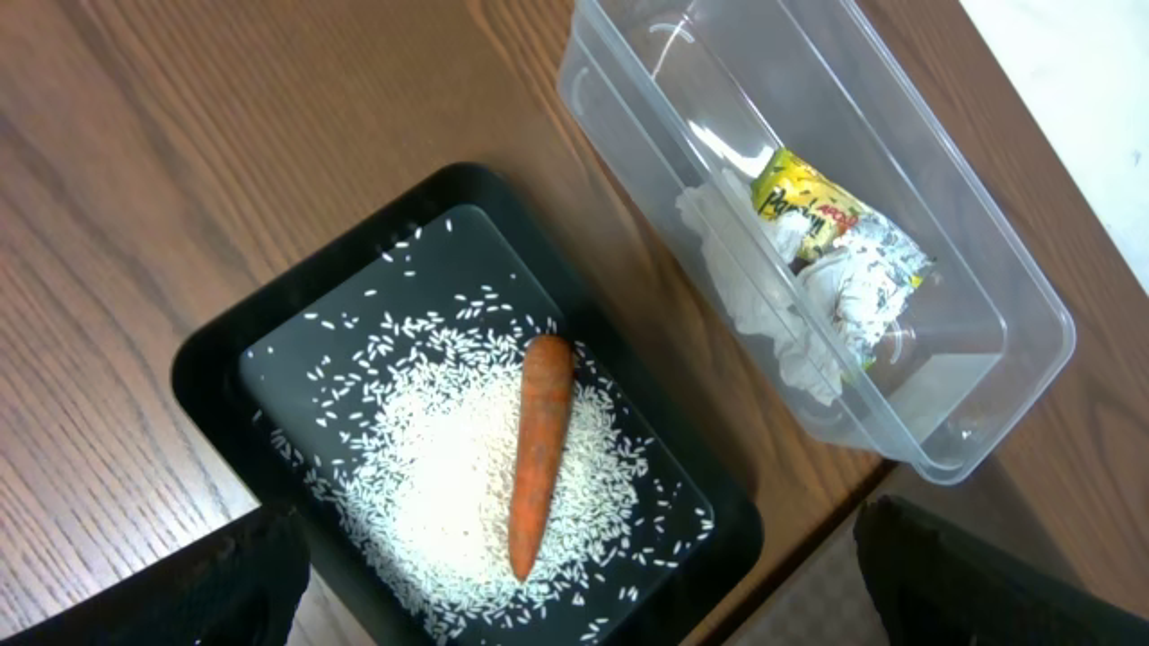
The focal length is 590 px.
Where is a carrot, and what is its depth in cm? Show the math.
Pixel: (548, 365)
Opposite edges: (530, 570), (551, 336)
Size in the image = sqrt((551 - 530)^2 + (570 - 336)^2) = 235 px
True size: about 12.6 cm
Depth = focal length * true size / size in the image = 590 * 12.6 / 235 = 31.6 cm
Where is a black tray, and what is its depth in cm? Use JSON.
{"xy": [234, 374], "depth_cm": 29.9}
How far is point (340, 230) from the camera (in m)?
0.322
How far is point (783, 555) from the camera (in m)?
0.362
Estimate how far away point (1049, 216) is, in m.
0.450
